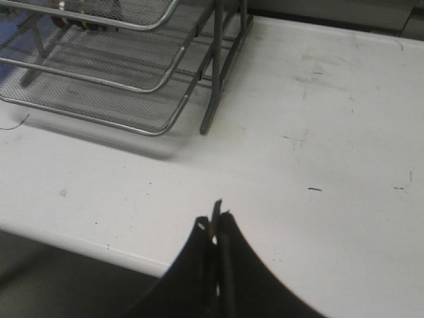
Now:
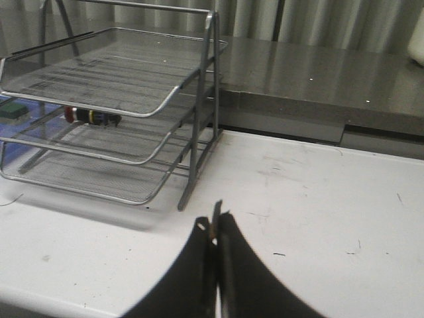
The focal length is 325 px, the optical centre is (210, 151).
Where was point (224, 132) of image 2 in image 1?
[255, 19]
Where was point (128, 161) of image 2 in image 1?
[136, 89]
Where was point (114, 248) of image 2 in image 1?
[133, 181]
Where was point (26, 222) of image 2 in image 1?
[38, 150]
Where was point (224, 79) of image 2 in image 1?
out of view
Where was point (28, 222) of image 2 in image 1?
[39, 150]
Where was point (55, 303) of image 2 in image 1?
[77, 244]
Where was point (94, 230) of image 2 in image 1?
[110, 160]
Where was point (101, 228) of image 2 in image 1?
[118, 157]
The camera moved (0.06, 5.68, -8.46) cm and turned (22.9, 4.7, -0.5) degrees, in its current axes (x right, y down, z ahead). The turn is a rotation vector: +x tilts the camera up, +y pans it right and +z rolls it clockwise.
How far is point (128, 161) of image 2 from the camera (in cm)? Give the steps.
Match in image 1: (136, 89)
Lens distortion: small
With the camera's turn undone = (136, 89) rotated by (-22.9, -4.7, 0.5) degrees = (107, 220)
Shift in y = 220 - 161 = 59 px
Pixels from centre = 220 - 151 = 69 px
Depth = (focal length * move down - pixels from centre * move ahead) / shift = (325 * 5.68 - 69 * (-8.46)) / 59 = (1846 - (-583.74)) / 59 = 2429.74 / 59 = 41.2 cm
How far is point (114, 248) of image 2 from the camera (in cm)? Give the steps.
Match in image 1: (133, 181)
Lens distortion: small
With the camera's turn undone = (133, 181) rotated by (-22.9, -4.7, 0.5) degrees = (91, 327)
Shift in y = 327 - 248 = 79 px
Pixels from centre = 327 - 151 = 176 px
Depth = (focal length * move down - pixels from centre * move ahead) / shift = (325 * 5.68 - 176 * (-8.46)) / 79 = (1846 - (-1488.96)) / 79 = 3334.96 / 79 = 42.2 cm
